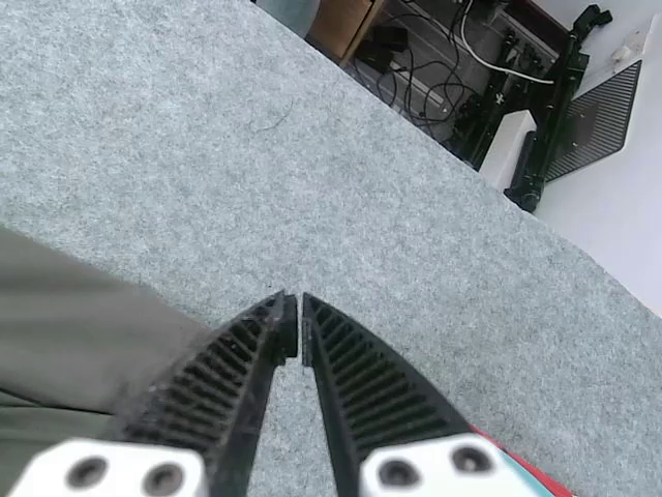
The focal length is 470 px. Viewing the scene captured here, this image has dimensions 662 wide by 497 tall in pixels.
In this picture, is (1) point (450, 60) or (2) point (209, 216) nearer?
(2) point (209, 216)

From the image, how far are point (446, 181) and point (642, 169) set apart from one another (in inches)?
27.95

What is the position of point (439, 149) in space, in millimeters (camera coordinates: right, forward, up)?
(94, 390, 77)

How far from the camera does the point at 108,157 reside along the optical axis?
304 mm

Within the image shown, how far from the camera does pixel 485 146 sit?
4.210ft

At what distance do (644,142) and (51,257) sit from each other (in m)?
1.034

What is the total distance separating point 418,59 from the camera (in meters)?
1.367

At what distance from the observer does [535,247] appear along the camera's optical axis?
395mm

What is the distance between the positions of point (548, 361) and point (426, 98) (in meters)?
1.098

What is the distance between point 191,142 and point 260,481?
0.222 meters

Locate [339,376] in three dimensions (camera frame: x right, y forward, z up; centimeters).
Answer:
(0.3, 10.1, -2.9)

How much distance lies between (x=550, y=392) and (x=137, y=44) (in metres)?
0.399

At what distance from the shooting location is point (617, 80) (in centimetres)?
112.5

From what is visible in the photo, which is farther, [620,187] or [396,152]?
[620,187]

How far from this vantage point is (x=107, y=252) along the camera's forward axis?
28.8cm

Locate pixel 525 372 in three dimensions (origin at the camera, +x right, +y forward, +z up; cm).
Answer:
(15.4, 36.2, -9.9)

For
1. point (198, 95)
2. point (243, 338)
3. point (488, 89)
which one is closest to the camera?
point (243, 338)

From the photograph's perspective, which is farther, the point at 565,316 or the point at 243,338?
the point at 565,316

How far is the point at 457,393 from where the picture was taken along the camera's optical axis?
34.0cm

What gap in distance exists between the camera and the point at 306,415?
30.1 centimetres

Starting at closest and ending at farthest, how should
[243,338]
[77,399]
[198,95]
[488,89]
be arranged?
[243,338], [77,399], [198,95], [488,89]

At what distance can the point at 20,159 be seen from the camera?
0.940 ft

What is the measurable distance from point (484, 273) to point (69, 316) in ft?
0.958
